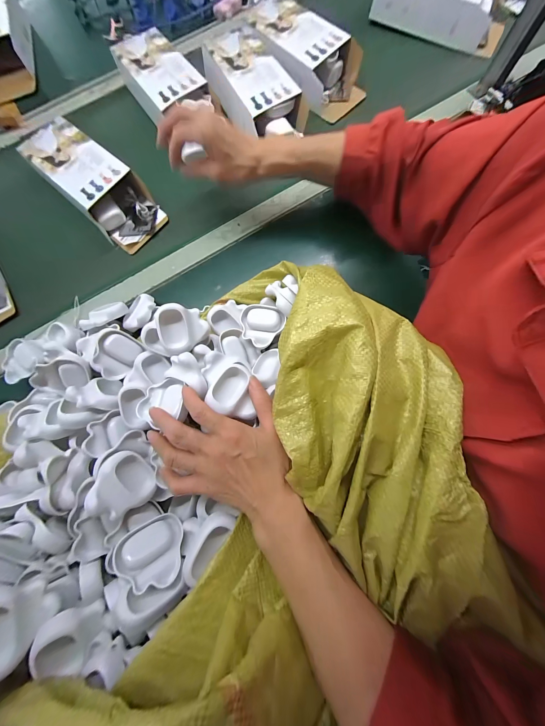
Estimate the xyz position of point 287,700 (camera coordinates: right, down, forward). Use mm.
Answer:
(10, 235, 164)

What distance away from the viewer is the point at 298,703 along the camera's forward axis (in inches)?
6.73

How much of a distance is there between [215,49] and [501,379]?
0.658m

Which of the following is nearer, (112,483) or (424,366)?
(424,366)

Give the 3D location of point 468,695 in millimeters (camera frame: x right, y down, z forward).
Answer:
(130, 222, 158)

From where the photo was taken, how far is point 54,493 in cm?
25.1

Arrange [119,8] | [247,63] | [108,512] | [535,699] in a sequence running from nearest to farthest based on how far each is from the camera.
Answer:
1. [535,699]
2. [108,512]
3. [247,63]
4. [119,8]

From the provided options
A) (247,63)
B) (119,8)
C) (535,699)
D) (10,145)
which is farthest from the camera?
(119,8)

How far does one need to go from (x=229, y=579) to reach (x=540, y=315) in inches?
12.36

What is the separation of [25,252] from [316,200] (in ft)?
1.704

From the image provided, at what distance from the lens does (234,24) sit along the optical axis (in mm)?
503

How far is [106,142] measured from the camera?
525 mm

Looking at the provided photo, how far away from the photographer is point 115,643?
213 millimetres

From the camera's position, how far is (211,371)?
0.288 metres

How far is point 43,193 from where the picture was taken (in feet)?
1.416

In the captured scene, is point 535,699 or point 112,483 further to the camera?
point 112,483

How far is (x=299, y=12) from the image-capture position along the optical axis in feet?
1.391

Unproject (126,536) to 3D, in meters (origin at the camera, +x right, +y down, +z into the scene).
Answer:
(-0.150, 0.178, 0.243)

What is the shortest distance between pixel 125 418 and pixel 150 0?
88.6 centimetres

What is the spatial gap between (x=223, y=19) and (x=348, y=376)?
808 millimetres

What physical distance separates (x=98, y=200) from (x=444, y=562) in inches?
23.72

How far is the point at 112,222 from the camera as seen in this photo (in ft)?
1.329

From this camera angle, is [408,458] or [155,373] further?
[155,373]
